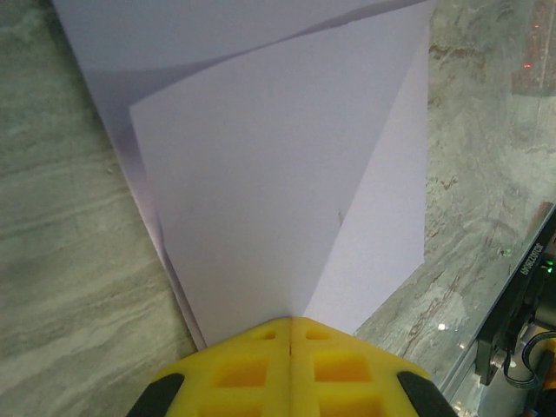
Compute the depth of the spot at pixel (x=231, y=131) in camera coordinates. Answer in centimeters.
6.6 cm from the camera.

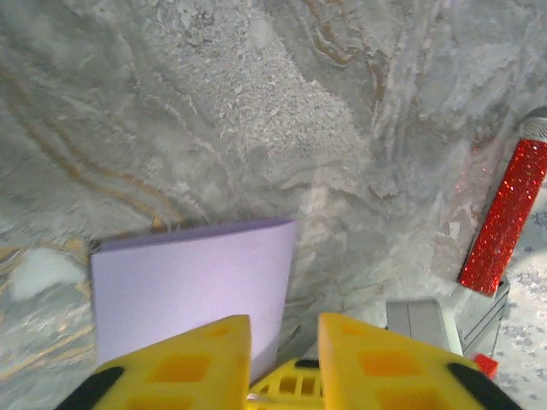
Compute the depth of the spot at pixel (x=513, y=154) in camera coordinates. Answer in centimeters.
39.7 cm from the camera.

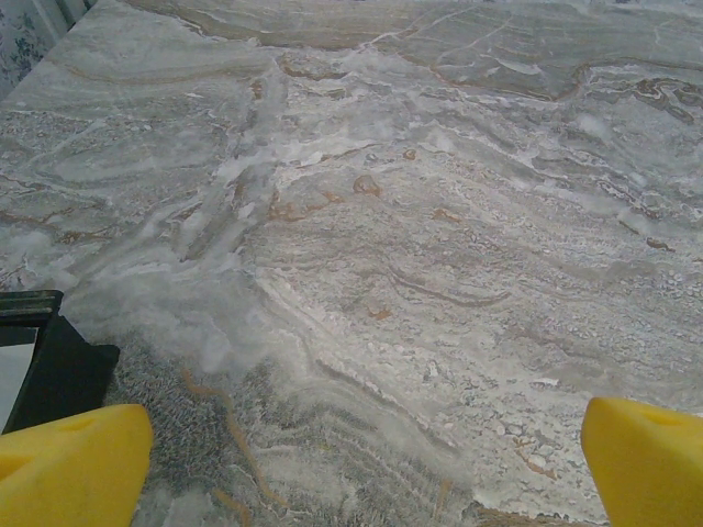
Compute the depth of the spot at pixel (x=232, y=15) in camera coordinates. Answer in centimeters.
34.3 cm from the camera.

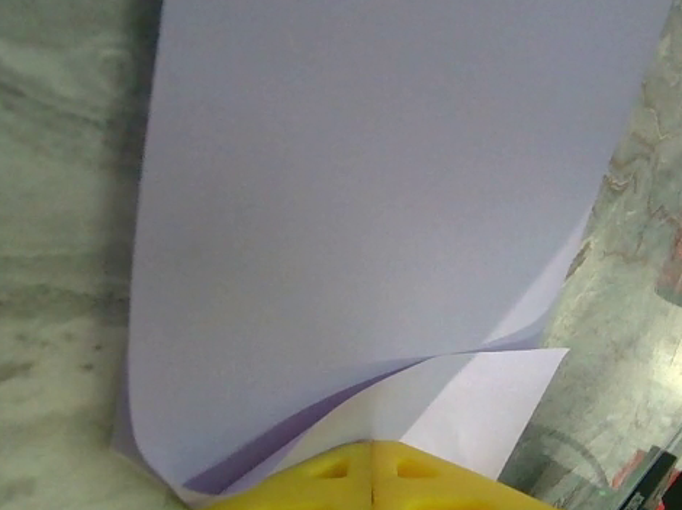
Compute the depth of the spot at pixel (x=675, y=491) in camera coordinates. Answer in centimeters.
15.8 cm from the camera.

